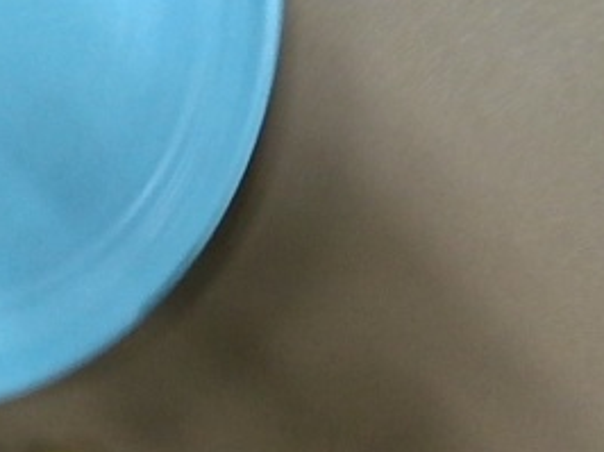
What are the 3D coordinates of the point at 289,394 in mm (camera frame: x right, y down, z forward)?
(-3, 45, 230)

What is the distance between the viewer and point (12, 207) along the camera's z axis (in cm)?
22.1

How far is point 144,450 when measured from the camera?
23.5 cm

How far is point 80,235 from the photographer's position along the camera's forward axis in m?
0.220

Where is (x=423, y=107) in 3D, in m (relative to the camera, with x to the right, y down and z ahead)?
(0.029, -0.028, 0.216)

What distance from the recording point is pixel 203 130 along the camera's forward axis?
8.18 inches

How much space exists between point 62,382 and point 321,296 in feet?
0.244

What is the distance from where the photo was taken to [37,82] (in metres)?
0.216

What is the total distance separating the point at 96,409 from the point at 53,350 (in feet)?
0.111

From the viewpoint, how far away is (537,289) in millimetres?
221

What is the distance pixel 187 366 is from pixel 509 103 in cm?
10.5

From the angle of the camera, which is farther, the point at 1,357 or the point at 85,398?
the point at 85,398

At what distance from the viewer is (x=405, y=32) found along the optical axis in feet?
0.701

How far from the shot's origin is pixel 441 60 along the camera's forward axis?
0.214m

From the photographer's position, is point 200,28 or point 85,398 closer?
point 200,28

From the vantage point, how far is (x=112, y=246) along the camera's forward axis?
0.216 meters

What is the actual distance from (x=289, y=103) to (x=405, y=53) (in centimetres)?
3.0

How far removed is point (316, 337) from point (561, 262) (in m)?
0.064

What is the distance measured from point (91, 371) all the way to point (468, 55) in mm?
125

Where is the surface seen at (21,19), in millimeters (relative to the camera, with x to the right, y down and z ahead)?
(-67, -49, 214)

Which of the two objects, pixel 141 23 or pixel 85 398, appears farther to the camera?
pixel 85 398
